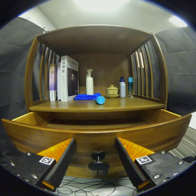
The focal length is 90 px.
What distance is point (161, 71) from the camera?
0.28 metres

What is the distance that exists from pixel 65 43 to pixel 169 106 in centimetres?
126.2

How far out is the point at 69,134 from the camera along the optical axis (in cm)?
13.4

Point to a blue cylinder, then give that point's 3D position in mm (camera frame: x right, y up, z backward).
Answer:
[100,100], at (8, -10, -333)

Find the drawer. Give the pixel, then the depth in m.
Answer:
(95,136), 0.135 m

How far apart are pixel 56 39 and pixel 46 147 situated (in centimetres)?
50.1

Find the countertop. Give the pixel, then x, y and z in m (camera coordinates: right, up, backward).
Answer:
(130,105), at (0.121, -0.028, -0.312)

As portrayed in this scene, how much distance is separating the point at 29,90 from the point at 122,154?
0.37m

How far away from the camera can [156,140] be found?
0.14m

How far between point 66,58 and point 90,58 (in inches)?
9.62

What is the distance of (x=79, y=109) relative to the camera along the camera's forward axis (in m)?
0.27

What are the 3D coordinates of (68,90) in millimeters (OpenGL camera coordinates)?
(-148, 44, -423)

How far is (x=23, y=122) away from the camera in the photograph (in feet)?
0.68

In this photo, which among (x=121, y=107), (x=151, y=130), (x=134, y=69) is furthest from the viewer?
(x=134, y=69)

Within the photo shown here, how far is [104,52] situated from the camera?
55.8 centimetres

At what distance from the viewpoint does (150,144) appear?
14.0 cm

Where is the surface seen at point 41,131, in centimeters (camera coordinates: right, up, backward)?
(-10.7, -7.2, -13.3)

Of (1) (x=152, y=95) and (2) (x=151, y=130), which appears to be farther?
(1) (x=152, y=95)

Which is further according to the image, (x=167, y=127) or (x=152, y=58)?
(x=152, y=58)

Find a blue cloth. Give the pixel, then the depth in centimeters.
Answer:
(86, 95), 47.2 centimeters

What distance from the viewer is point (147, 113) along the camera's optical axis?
0.37m
